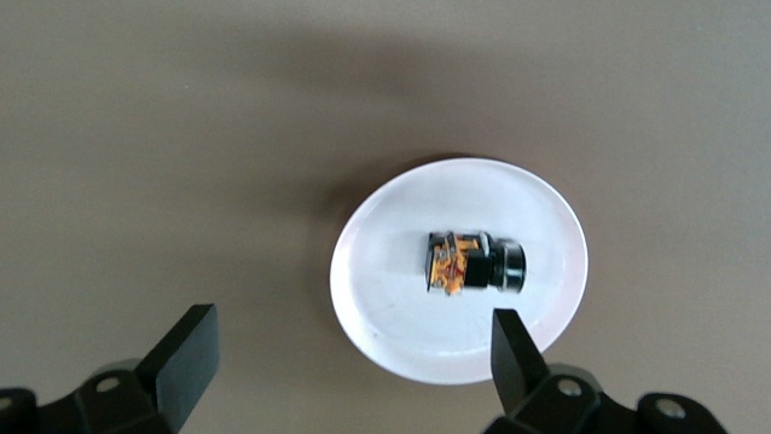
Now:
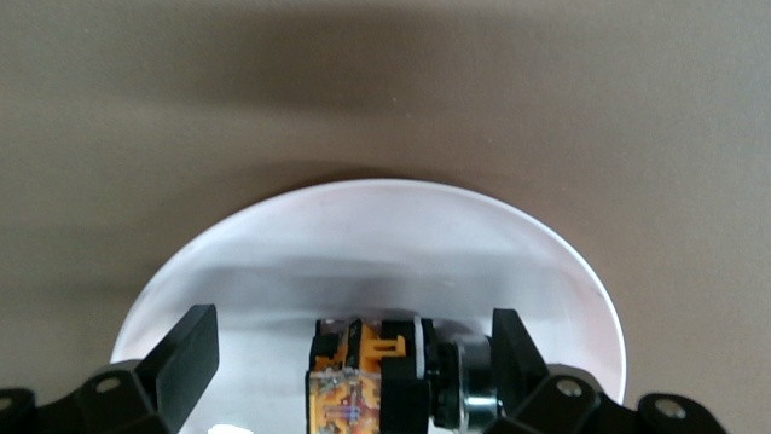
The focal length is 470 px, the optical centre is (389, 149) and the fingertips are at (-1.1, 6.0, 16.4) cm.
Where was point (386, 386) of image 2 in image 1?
[469, 260]
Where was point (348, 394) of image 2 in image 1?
[450, 263]
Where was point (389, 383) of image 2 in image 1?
[470, 258]
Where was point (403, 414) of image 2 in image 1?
[476, 276]
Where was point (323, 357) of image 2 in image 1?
[436, 245]
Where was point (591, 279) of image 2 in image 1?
[573, 218]
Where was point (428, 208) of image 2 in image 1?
[492, 174]
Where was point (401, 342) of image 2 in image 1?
[475, 242]
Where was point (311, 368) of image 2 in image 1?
[432, 250]
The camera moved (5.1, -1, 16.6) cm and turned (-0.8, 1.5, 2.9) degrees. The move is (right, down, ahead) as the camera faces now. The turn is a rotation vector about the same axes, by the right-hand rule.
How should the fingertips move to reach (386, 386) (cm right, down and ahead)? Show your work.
Match in image 1: (469, 260)
Lens distortion: small
Corrected for the turn = (469, 260) rotated by (0.8, -1.5, -2.9) degrees = (461, 249)
Shift in y = 249 − 386 = -137 px
Pixels from centre = 249 − 149 = 100 px
Depth = (focal length × move down − pixels from centre × move ahead) / shift = (470 × (-1) − 100 × 16.6) / (-137) = (-470 − 1660) / (-137) = -2130 / (-137) = 15.5 cm
Right of the camera = (x − centre x) × depth / focal length = (386 − 389) × 15.5 / 470 = -0.1 cm
Down from the camera = (y − centre y) × depth / focal length = (386 − 149) × 15.5 / 470 = 7.8 cm
Offset = (right, down, depth) − fingertips = (-0.1, 7.8, 15.5) − (-1.1, 6.0, 16.4) = (1.0, 1.8, -0.9) cm
Between the fingers? no
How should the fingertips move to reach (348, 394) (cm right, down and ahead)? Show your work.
Match in image 1: (450, 263)
Lens distortion: small
Corrected for the turn = (450, 263) rotated by (0.8, -1.5, -2.9) degrees = (443, 253)
Shift in y = 253 − 394 = -141 px
Pixels from centre = 253 − 149 = 104 px
Depth = (focal length × move down − pixels from centre × move ahead) / shift = (470 × (-1) − 104 × 16.6) / (-141) = (-470 − 1726.4) / (-141) = -2196.4 / (-141) = 15.6 cm
Right of the camera = (x − centre x) × depth / focal length = (348 − 389) × 15.6 / 470 = -1.4 cm
Down from the camera = (y − centre y) × depth / focal length = (394 − 149) × 15.6 / 470 = 8.1 cm
Offset = (right, down, depth) − fingertips = (-1.4, 8.1, 15.6) − (-1.1, 6.0, 16.4) = (-0.3, 2.1, -0.8) cm
Between the fingers? no
